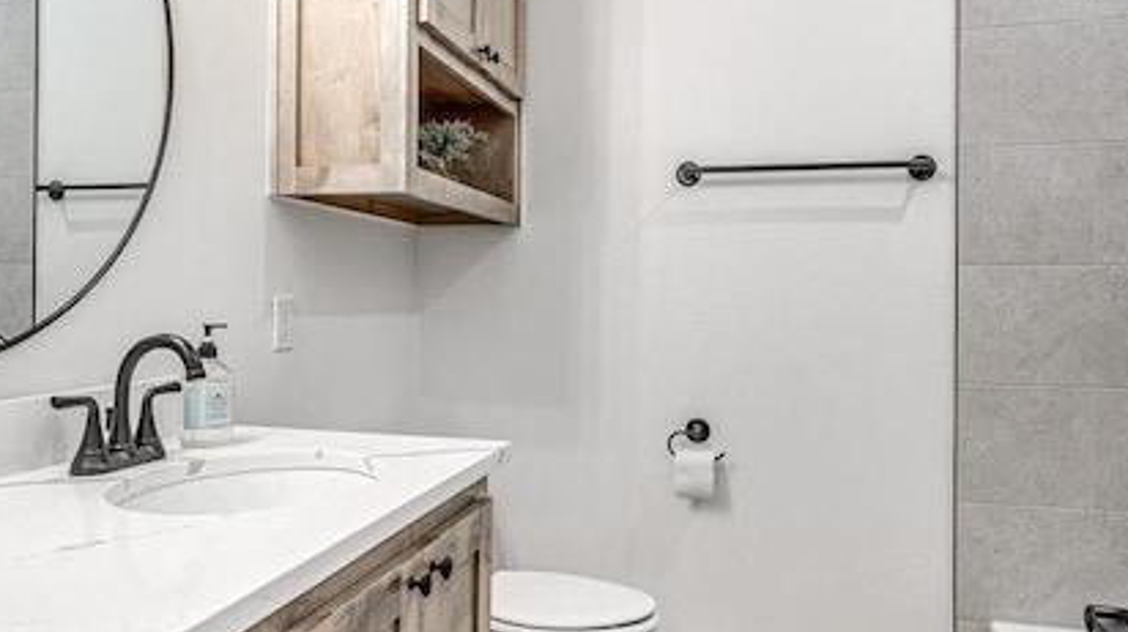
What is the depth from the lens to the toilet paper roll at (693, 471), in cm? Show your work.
Opposite edges: (695, 447), (695, 501)
Actual span parallel to the image plane ≈ 13.8 cm
Span in pixels = 501 - 447 = 54 px
Focal length ≈ 920 px
Depth = focal length × actual span / span in pixels = 920 × 13.8 / 54 = 235.1 cm
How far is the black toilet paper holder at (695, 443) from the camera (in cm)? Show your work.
Opposite edges: (667, 451), (725, 451)
Actual span parallel to the image plane ≈ 15.2 cm
Span in pixels = 725 - 667 = 58 px
Depth = focal length × actual span / span in pixels = 920 × 15.2 / 58 = 241.1 cm
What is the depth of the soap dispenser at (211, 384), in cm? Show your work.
Opposite edges: (208, 322), (207, 445)
Actual span parallel to the image plane ≈ 19.1 cm
Span in pixels = √((208 - 207)² + (445 - 322)²) = 123 px
Depth = focal length × actual span / span in pixels = 920 × 19.1 / 123 = 142.9 cm
